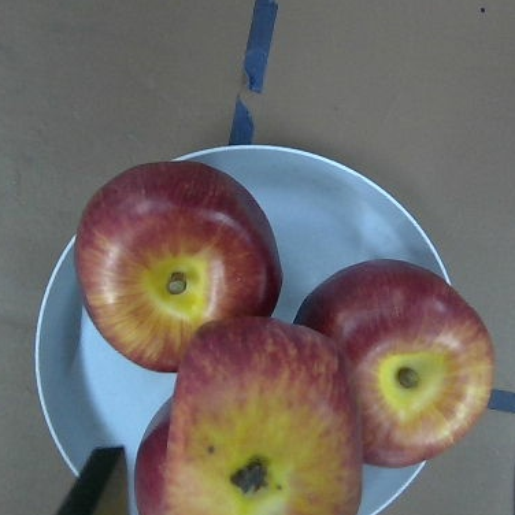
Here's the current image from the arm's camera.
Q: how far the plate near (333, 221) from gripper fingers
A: 13.7 centimetres.
